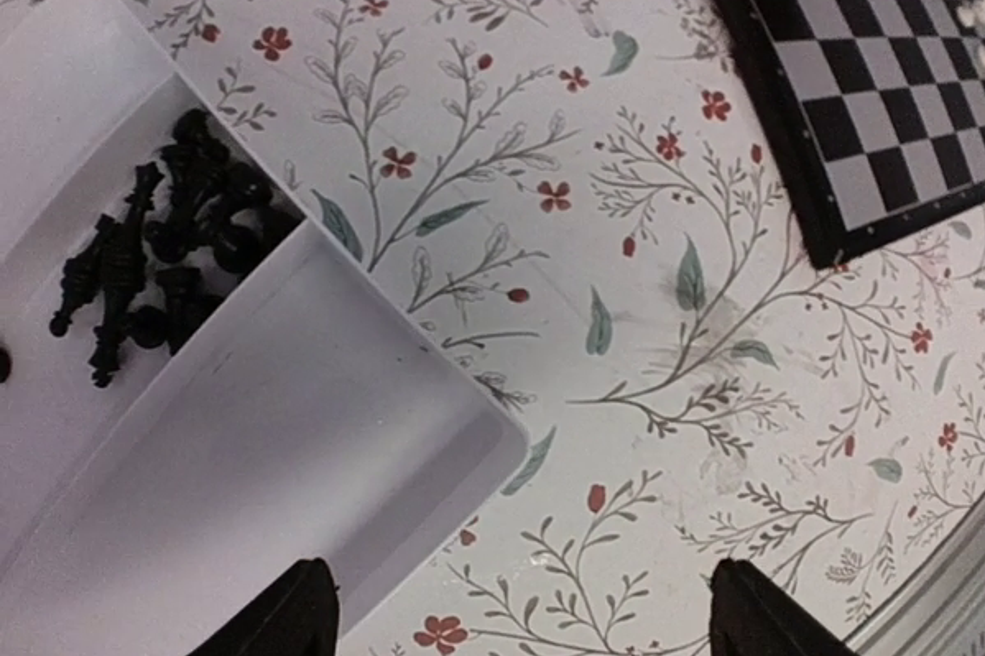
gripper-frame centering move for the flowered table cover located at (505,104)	0.7 centimetres to the left / 6.9 centimetres up
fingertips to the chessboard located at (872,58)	30.7 centimetres
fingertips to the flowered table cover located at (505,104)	18.3 centimetres
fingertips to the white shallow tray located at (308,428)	12.3 centimetres
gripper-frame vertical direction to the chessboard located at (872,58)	up
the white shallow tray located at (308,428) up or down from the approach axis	down
